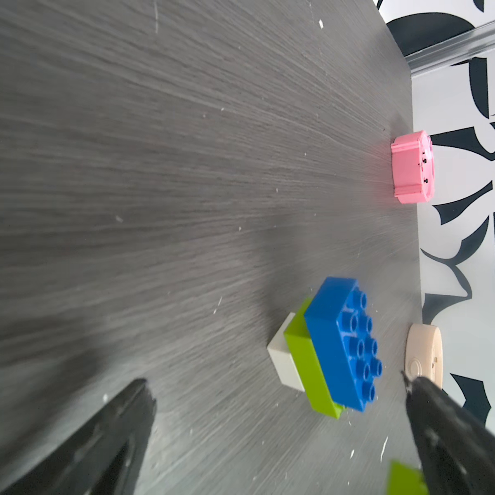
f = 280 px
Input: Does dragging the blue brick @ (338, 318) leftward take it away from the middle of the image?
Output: no
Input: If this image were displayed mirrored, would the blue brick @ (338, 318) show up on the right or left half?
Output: left
